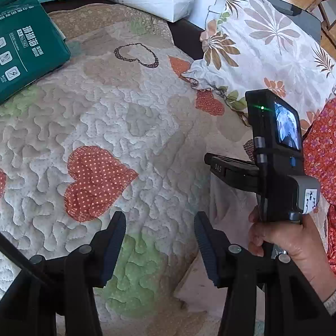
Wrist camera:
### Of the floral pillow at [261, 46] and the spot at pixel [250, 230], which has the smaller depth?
spot at pixel [250, 230]

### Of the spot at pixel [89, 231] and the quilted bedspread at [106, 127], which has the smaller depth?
spot at pixel [89, 231]

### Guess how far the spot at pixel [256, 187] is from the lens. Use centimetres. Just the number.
14.5

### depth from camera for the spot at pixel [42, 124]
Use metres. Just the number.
0.175

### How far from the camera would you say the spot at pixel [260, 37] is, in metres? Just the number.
0.319

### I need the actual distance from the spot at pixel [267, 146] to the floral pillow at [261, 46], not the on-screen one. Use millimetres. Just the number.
397

